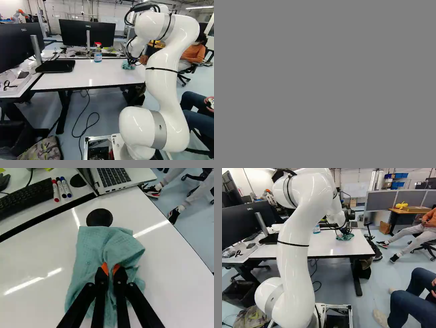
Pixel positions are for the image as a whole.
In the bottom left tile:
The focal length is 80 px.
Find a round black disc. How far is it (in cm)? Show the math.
Location: (99, 217)
Edges: (87, 217), (113, 217)
Apparent span = 113 - 87 = 26 px
True span ≈ 8.9 cm
Depth = focal length * true span / apparent span = 80 * 8.9 / 26 = 27.4 cm
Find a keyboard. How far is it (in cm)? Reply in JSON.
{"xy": [27, 197], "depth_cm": 28.9}
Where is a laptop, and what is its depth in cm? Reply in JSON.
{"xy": [115, 178], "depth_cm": 29.8}
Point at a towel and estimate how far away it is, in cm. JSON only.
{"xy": [90, 251], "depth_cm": 19.0}
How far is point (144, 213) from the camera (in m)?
0.26
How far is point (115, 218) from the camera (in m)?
0.27
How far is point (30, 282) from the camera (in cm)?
21.8
